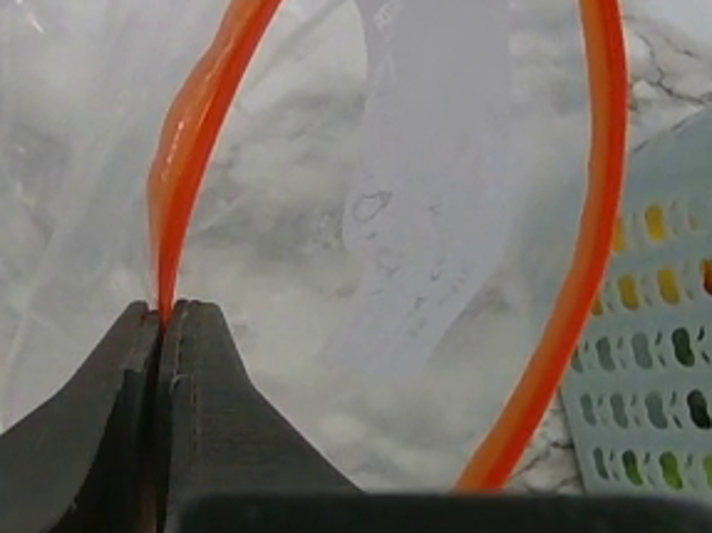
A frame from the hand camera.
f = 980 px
Operator: From the camera, how far is the point at [100, 145]? Answer in centimeters. Round it. Return JSON.
Robot: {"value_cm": 38}
Operator: From the camera, how far is the point at [450, 350]? Answer in centimeters. Round it. Return JSON.
Robot: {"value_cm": 43}
Operator: From the camera, how far is the point at [219, 154]? Answer in centimeters. Round it. Return JSON.
Robot: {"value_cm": 40}
Operator: From the camera, how far is the point at [303, 370]? Answer in centimeters. Round it. Return JSON.
Robot: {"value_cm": 40}
Operator: From the camera, how far is the point at [23, 174]? Answer in centimeters. Round it. Return JSON.
Robot: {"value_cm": 37}
Operator: From the camera, how far is the point at [539, 256]? Answer in centimeters. Round it. Return JSON.
Robot: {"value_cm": 45}
